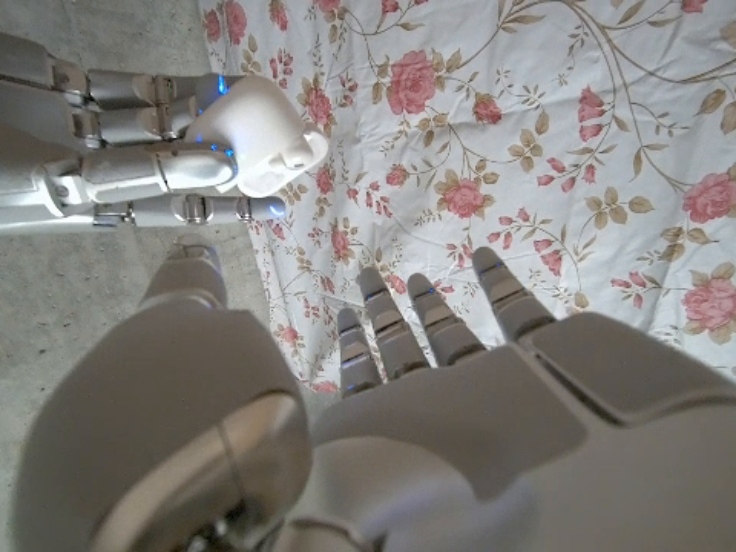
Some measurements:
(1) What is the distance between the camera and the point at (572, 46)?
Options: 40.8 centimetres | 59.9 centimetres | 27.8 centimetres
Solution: 40.8 centimetres
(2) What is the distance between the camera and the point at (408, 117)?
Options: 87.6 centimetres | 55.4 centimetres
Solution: 55.4 centimetres
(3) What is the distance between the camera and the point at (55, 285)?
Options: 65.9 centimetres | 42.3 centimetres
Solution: 65.9 centimetres
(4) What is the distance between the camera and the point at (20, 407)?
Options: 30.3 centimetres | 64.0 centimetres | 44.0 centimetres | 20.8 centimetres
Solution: 64.0 centimetres
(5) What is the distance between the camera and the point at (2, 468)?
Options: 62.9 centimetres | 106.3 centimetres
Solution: 62.9 centimetres
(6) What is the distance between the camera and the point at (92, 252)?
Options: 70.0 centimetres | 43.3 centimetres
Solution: 70.0 centimetres
